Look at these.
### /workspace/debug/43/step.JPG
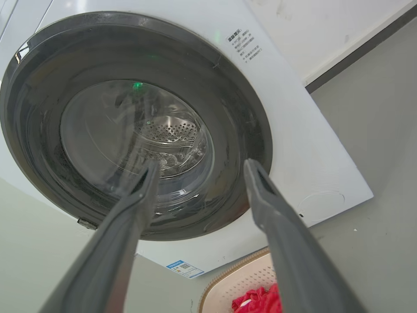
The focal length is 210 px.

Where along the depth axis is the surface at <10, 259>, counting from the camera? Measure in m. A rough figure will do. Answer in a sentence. From the viewpoint of this photo, the surface at <10, 259> is 1.03 metres away.
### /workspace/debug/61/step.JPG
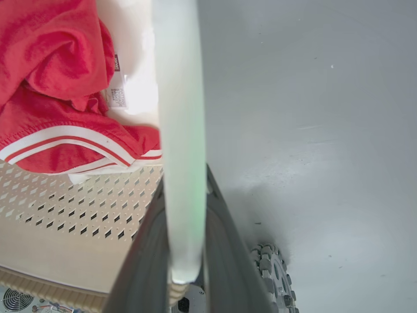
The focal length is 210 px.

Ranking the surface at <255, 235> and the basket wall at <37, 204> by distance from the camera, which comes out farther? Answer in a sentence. In terms of distance to the camera, between the surface at <255, 235> and the basket wall at <37, 204> the larger belongs to the surface at <255, 235>.
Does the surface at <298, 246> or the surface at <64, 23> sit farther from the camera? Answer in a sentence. Depth comparison of the surface at <298, 246> and the surface at <64, 23>: the farther is the surface at <298, 246>.
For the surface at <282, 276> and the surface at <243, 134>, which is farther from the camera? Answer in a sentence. Of the surface at <282, 276> and the surface at <243, 134>, the more distant from the viewpoint is the surface at <282, 276>.
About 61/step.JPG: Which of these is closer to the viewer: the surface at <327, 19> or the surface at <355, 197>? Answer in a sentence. Between the surface at <355, 197> and the surface at <327, 19>, the nearer to the camera turns out to be the surface at <327, 19>.
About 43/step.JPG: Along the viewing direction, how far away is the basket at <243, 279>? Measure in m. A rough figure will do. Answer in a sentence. Relative to the camera, the basket at <243, 279> sits at a depth of 0.52 metres.
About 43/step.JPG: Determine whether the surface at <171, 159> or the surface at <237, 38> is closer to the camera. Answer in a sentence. Of the surface at <171, 159> and the surface at <237, 38>, the shallower in depth is the surface at <237, 38>.
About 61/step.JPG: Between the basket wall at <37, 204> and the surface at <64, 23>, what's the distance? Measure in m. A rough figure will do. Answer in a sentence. The basket wall at <37, 204> and the surface at <64, 23> sit about 0.19 metres from each other.
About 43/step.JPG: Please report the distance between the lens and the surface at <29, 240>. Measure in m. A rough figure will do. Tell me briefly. The camera depth at the surface at <29, 240> is 1.06 metres.
